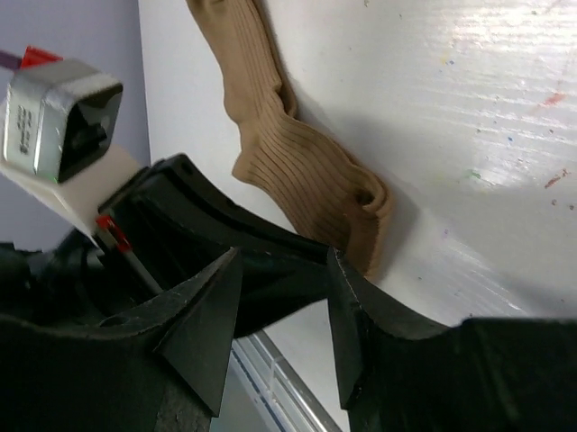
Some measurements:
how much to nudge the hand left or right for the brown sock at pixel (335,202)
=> 2.8 cm right
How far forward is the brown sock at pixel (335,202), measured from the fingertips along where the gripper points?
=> 5.6 cm
